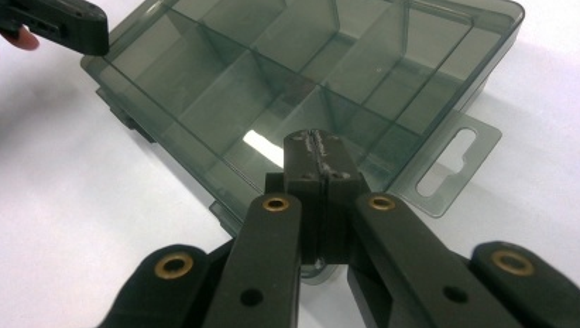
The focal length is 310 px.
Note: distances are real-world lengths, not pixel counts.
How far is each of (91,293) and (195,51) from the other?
5.94 inches

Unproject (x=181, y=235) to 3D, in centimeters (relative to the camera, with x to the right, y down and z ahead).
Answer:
(-5.9, 3.9, 16.7)

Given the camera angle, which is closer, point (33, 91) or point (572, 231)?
point (572, 231)

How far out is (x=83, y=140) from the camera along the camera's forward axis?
22.6 centimetres

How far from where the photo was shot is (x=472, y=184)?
13.9 cm

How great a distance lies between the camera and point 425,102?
162 mm

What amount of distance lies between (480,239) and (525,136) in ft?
0.18

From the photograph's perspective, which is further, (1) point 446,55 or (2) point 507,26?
(1) point 446,55

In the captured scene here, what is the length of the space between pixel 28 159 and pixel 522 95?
33.0cm

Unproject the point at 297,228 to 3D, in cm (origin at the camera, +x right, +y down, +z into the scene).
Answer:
(0.1, 1.4, 6.5)

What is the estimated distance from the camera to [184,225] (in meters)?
0.17

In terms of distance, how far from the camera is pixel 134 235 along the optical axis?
175 millimetres

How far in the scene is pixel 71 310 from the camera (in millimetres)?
165

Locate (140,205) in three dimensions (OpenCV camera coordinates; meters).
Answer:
(-0.090, 0.025, 0.184)

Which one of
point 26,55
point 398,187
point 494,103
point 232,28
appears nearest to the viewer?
point 398,187

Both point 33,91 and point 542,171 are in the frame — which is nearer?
point 542,171

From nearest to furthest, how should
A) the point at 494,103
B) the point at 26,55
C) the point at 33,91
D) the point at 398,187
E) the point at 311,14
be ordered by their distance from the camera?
1. the point at 398,187
2. the point at 494,103
3. the point at 311,14
4. the point at 33,91
5. the point at 26,55

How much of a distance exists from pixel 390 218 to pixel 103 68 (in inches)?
7.88

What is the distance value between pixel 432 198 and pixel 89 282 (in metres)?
0.18

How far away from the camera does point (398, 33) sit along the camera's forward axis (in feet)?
0.53

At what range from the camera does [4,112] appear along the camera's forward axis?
0.898ft

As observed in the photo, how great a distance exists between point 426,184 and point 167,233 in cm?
13.8

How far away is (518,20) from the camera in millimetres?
120
